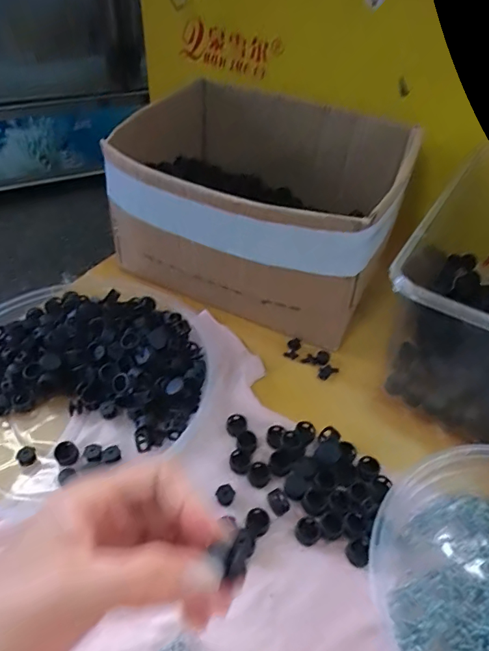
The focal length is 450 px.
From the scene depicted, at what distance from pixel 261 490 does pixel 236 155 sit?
0.420 meters

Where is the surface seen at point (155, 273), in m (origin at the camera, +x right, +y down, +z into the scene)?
(-0.096, -0.056, 0.486)

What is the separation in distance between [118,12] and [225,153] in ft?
2.884

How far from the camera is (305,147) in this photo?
548mm

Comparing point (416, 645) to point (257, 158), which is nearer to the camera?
point (416, 645)

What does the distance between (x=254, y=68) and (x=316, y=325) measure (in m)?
0.363

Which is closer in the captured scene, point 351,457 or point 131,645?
point 131,645

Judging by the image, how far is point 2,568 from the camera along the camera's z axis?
0.187 m

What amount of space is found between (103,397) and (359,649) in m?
0.249

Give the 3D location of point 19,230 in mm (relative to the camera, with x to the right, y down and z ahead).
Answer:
(-744, -315, 1496)

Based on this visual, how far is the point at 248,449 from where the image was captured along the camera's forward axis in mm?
359

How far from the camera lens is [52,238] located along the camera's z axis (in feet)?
5.068

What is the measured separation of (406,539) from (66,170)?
4.985ft

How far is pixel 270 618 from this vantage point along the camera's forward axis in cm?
28.3

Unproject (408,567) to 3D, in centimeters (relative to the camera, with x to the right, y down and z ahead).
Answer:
(11.0, 16.2, 30.3)

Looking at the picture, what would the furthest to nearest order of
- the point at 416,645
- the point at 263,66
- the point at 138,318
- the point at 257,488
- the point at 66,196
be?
the point at 66,196 > the point at 263,66 > the point at 138,318 > the point at 257,488 > the point at 416,645

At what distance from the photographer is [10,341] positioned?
40.4 cm

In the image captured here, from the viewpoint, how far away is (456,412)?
0.365 m

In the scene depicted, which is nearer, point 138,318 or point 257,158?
point 138,318

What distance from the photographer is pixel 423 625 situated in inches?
10.86

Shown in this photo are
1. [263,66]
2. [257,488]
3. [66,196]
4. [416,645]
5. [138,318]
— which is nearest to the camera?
[416,645]

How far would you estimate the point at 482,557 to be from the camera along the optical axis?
0.307 m

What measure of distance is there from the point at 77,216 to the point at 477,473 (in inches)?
59.79
